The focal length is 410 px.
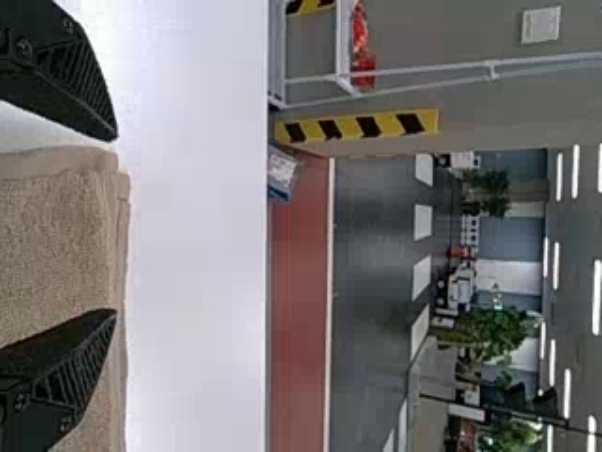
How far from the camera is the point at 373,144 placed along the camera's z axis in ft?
7.400

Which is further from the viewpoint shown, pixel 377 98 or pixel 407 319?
pixel 407 319

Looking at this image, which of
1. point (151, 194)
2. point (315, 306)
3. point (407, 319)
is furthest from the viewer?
point (407, 319)

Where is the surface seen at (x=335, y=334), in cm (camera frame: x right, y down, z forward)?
(27.0, 85.6, 326.0)

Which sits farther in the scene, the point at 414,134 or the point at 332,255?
the point at 332,255

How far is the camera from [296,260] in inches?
103.56

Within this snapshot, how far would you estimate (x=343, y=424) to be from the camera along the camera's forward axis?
3485mm

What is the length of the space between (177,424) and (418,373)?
267.73 inches

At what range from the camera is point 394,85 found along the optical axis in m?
1.817

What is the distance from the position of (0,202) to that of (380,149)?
2317 mm

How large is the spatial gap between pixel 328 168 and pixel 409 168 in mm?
3188

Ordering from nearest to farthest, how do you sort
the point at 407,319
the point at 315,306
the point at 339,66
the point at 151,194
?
the point at 151,194 < the point at 339,66 < the point at 315,306 < the point at 407,319

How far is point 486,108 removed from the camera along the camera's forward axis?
1723 millimetres

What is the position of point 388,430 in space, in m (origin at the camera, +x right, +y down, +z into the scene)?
(1.055, 2.481, 5.028)

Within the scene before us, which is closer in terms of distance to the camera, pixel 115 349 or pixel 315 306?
pixel 115 349

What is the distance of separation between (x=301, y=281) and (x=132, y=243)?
2480 mm

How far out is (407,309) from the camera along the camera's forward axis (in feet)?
19.717

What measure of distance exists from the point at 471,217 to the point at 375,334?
11127 millimetres

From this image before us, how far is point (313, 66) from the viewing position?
2001mm

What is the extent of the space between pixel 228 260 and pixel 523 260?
1533.7 centimetres

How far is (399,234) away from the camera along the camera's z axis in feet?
17.616

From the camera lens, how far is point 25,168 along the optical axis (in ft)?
0.603

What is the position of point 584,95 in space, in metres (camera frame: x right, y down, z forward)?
(1.048, -0.487, 1.583)
